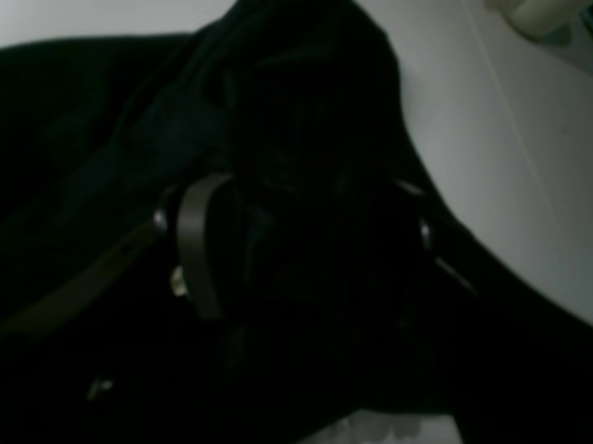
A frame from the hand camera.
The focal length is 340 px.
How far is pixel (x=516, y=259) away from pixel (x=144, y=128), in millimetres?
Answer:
~274 mm.
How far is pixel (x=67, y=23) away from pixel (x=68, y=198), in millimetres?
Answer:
~96 mm.
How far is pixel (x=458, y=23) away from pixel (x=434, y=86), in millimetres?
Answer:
~79 mm.
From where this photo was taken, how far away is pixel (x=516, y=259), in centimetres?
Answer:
~26 cm.
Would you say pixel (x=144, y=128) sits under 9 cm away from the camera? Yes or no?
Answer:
No.
